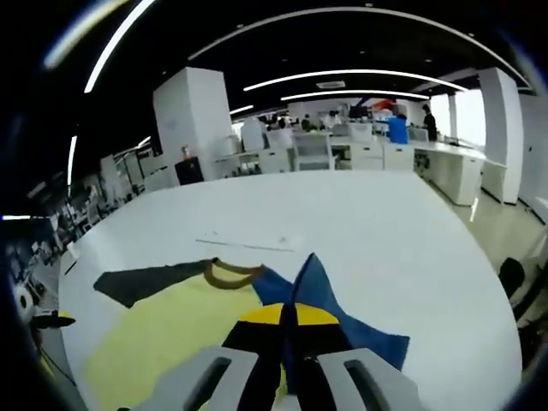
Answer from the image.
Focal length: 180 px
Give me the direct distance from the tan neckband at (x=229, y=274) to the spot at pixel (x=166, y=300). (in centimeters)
Around 13.5 cm, point to point.
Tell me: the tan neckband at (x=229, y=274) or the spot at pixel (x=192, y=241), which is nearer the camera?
The tan neckband at (x=229, y=274) is nearer.
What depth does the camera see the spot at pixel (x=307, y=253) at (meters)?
The camera is 0.344 m from the spot at pixel (x=307, y=253).
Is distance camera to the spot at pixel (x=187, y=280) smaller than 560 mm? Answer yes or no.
Yes
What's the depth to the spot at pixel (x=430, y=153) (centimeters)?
221.5 cm.
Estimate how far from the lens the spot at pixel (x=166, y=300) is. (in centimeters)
About 25.6 cm from the camera.
